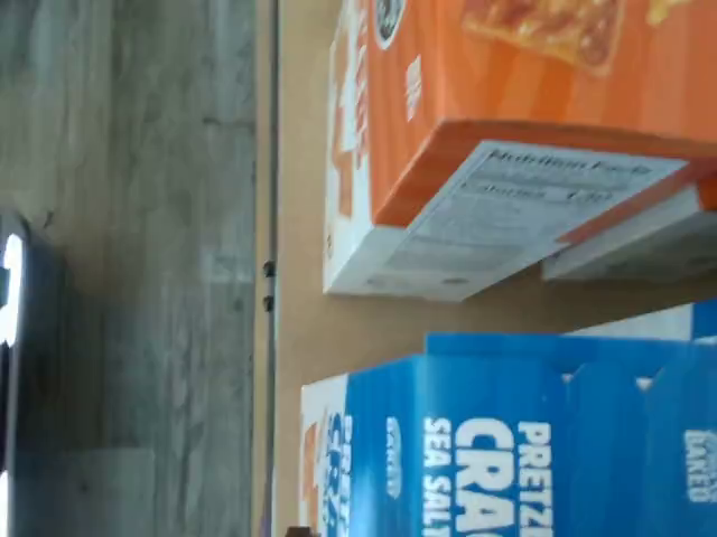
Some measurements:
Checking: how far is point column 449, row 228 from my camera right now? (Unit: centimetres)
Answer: 21.4 cm.
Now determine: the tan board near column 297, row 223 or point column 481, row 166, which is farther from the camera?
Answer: The tan board near column 297, row 223.
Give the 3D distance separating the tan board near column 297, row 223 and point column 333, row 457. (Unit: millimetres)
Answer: 161 mm.
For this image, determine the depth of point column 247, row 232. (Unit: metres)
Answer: 1.080 m.
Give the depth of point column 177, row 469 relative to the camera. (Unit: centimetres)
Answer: 98.8 cm.
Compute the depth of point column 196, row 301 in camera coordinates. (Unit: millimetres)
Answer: 1042 mm.
